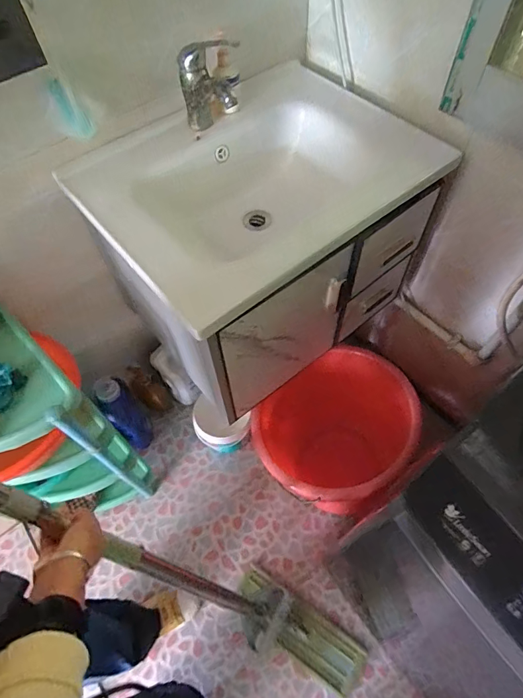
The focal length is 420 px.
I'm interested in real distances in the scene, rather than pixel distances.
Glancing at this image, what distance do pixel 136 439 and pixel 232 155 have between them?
812mm

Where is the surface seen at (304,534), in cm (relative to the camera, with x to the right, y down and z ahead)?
(12.2, 53.0, 119.4)

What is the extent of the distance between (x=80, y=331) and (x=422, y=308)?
0.918 m

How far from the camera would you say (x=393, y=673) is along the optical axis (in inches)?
39.87

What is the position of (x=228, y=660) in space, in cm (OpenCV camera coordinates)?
(-8.4, 78.2, 104.6)

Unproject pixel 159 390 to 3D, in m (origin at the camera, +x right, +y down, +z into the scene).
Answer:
(-0.326, 0.132, 1.328)

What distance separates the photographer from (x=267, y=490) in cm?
126.4

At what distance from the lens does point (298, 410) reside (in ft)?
3.853

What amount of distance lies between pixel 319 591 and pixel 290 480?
1.348 ft

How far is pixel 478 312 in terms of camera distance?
1.025 m

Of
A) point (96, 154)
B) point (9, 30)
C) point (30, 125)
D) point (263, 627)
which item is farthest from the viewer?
point (263, 627)

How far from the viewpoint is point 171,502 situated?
1.253 metres

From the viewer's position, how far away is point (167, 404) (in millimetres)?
1375

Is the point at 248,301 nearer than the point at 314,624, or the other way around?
the point at 248,301

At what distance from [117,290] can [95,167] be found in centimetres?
36.0

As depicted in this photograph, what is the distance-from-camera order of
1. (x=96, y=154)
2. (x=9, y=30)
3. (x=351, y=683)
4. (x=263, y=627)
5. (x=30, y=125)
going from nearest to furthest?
(x=9, y=30)
(x=30, y=125)
(x=96, y=154)
(x=263, y=627)
(x=351, y=683)

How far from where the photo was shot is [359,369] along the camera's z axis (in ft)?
3.620

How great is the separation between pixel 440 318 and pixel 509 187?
369 millimetres

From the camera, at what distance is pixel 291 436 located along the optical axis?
1.193m

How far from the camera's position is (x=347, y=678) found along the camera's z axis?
101.7cm

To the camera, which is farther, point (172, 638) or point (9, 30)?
point (172, 638)

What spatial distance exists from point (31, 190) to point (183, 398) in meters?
0.739

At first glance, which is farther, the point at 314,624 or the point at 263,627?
the point at 314,624
